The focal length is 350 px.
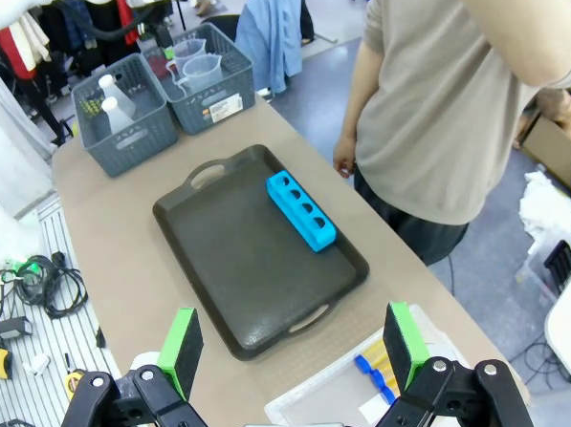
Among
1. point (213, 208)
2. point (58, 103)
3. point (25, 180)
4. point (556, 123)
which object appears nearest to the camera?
point (213, 208)

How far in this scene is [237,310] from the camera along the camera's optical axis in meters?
0.608

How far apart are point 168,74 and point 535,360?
1.913 metres

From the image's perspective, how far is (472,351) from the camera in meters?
0.529

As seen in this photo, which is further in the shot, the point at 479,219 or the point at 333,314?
the point at 479,219

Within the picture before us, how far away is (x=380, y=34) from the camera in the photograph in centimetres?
62.3

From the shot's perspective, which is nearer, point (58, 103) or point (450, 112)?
point (450, 112)

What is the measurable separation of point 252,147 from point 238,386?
0.498 meters

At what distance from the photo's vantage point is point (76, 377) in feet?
2.089

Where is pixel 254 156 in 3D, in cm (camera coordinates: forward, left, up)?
(77.6, 6.9, 12.9)

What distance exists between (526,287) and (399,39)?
1512 mm

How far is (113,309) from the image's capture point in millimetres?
626

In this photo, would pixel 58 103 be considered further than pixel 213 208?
Yes

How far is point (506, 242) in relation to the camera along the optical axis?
1.555 m

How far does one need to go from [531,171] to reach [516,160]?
125mm

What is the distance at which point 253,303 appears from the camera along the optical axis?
0.612 metres

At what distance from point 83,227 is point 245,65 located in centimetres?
55.2

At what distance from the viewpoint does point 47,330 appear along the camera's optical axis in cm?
73.8

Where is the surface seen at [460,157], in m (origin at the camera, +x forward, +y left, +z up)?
(0.545, -0.302, 0.098)

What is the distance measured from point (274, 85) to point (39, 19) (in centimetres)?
144.3

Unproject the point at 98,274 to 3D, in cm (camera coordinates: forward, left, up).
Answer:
(66.7, 40.3, -13.1)

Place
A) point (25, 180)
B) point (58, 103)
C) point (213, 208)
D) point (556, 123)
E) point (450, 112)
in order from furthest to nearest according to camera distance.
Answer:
point (58, 103) → point (25, 180) → point (556, 123) → point (213, 208) → point (450, 112)

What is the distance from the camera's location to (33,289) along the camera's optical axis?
0.781m
